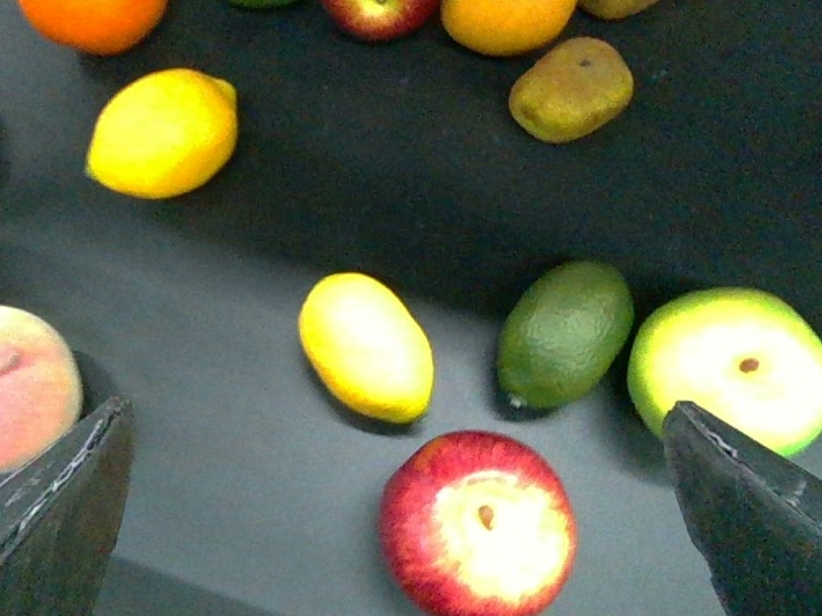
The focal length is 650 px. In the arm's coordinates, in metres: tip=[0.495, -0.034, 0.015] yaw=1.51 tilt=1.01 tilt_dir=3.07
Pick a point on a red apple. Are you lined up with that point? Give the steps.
Red apple: at (480, 527)
Where the gripper would land if lowered straight down: (339, 555)
Gap right in the image ≈ 0.056 m
Gap up in the image ≈ 0.006 m
Image right, in the arm's axes = (cos(yaw), sin(yaw)) = (cos(1.51), sin(1.51)) = (0.061, 0.998)
Image up, in the arm's axes = (-sin(yaw), cos(yaw)) = (-0.998, 0.061)
Move = gap right × image right + gap up × image up = 0.056 × (0.061, 0.998) + 0.006 × (-0.998, 0.061) = (-0.003, 0.056) m
Target = tip + move = (0.495, -0.034) + (-0.003, 0.056) = (0.492, 0.022) m
Distance to move = √((-0.003)² + 0.056²) = 0.056 m
Lined up (within 0.02 m)? 0.056 ≥ 0.02, so no
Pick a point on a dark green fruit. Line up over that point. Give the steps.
Dark green fruit: at (565, 331)
Where the gripper would land if lowered straight down: (339, 555)
Gap right in the image ≈ 0.107 m
Gap up in the image ≈ 0.099 m
Image right, in the arm's axes = (cos(yaw), sin(yaw)) = (cos(1.51), sin(1.51)) = (0.061, 0.998)
Image up, in the arm's axes = (-sin(yaw), cos(yaw)) = (-0.998, 0.061)
Move = gap right × image right + gap up × image up = 0.107 × (0.061, 0.998) + 0.099 × (-0.998, 0.061) = (-0.092, 0.113) m
Target = tip + move = (0.495, -0.034) + (-0.092, 0.113) = (0.403, 0.079) m
Distance to move = √((-0.092)² + 0.113²) = 0.146 m
Lined up to begin with (within 0.02 m)? 0.146 ≥ 0.02, so no
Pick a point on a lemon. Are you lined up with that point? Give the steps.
Lemon: at (163, 131)
Where the gripper would land if lowered straight down: (339, 555)
Gap right in the image ≈ -0.098 m
Gap up in the image ≈ 0.200 m
Image right, in the arm's axes = (cos(yaw), sin(yaw)) = (cos(1.51), sin(1.51)) = (0.061, 0.998)
Image up, in the arm's axes = (-sin(yaw), cos(yaw)) = (-0.998, 0.061)
Move = gap right × image right + gap up × image up = -0.098 × (0.061, 0.998) + 0.200 × (-0.998, 0.061) = (-0.206, -0.086) m
Target = tip + move = (0.495, -0.034) + (-0.206, -0.086) = (0.289, -0.120) m
Distance to move = √((-0.206)² + (-0.086)²) = 0.223 m
Lined up (within 0.02 m)? 0.223 ≥ 0.02, so no
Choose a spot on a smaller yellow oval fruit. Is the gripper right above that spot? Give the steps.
Smaller yellow oval fruit: at (366, 346)
Where the gripper would land if lowered straight down: (339, 555)
Gap right in the image ≈ 0.010 m
Gap up in the image ≈ 0.091 m
Image right, in the arm's axes = (cos(yaw), sin(yaw)) = (cos(1.51), sin(1.51)) = (0.061, 0.998)
Image up, in the arm's axes = (-sin(yaw), cos(yaw)) = (-0.998, 0.061)
Move = gap right × image right + gap up × image up = 0.010 × (0.061, 0.998) + 0.091 × (-0.998, 0.061) = (-0.090, 0.016) m
Target = tip + move = (0.495, -0.034) + (-0.090, 0.016) = (0.405, -0.018) m
Distance to move = √((-0.090)² + 0.016²) = 0.091 m
Lined up (within 0.02 m)? 0.091 ≥ 0.02, so no
